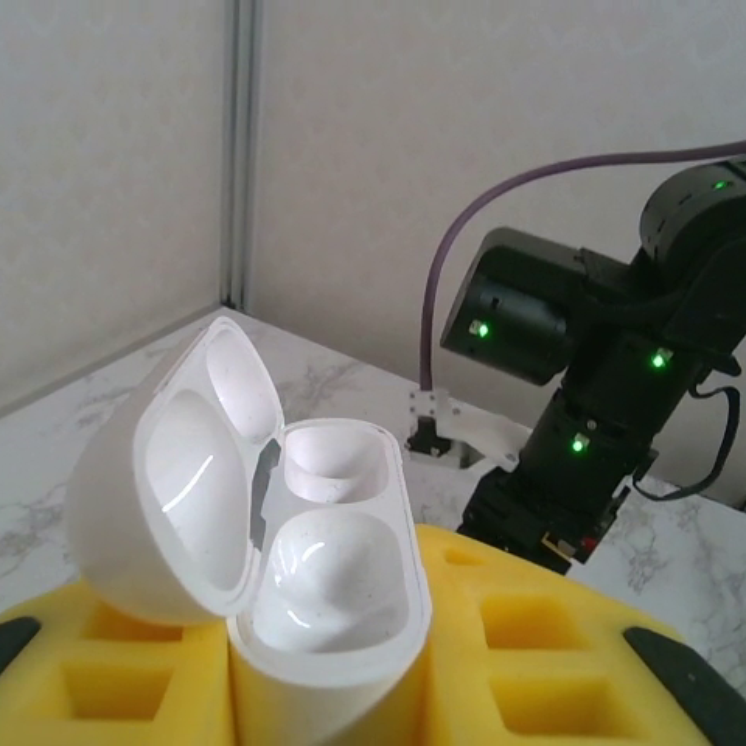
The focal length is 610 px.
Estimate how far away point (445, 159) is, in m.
0.71
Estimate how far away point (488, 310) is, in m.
0.30
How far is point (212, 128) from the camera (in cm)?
79.2
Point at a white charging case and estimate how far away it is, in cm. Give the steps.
Pixel: (212, 512)
Edge pixels: (129, 398), (403, 673)
Size in pixels = √((403 − 129)² + (673 − 398)²) = 388 px
Real size ≈ 4.0 cm
Depth = focal length × real size / size in pixels = 610 × 4.0 / 388 = 6.3 cm
